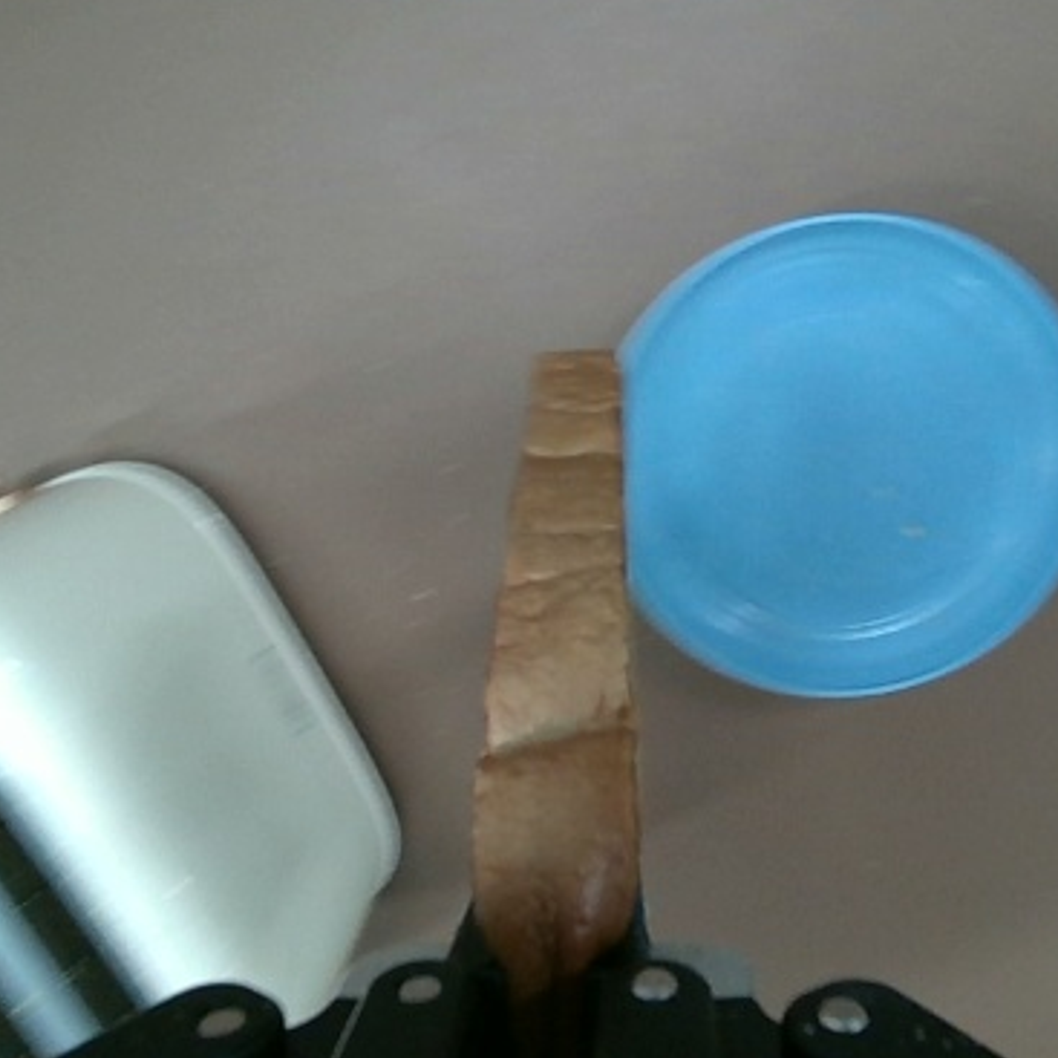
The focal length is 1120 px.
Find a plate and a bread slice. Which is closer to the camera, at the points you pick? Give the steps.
Plate: at (863, 413), depth: about 45.8 cm
Bread slice: at (554, 774), depth: about 13.1 cm
Depths: 13.1 < 45.8
Closer to the camera: bread slice
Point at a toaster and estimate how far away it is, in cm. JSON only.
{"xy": [41, 782], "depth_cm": 33.7}
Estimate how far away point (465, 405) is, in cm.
46.7
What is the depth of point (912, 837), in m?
0.514
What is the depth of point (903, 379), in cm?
45.3
